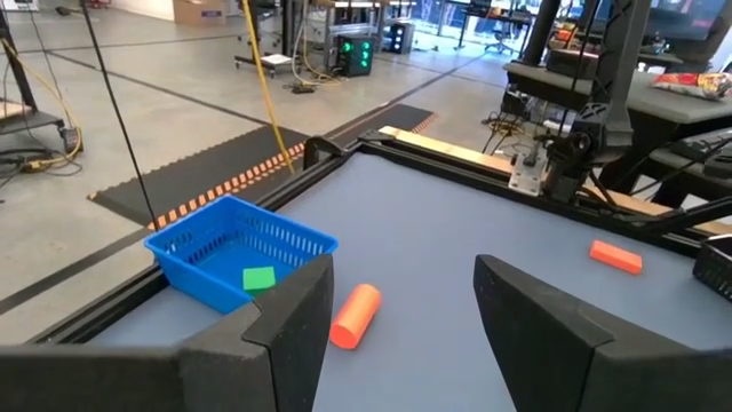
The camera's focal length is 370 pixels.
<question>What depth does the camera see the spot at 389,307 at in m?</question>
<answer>0.40 meters</answer>
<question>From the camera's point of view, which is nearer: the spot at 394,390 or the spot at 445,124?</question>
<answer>the spot at 394,390</answer>
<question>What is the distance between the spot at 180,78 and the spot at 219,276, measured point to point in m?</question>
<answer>4.09 meters</answer>
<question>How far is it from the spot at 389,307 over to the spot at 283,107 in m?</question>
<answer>3.37 meters</answer>
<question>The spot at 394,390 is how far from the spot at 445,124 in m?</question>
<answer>3.52 meters</answer>
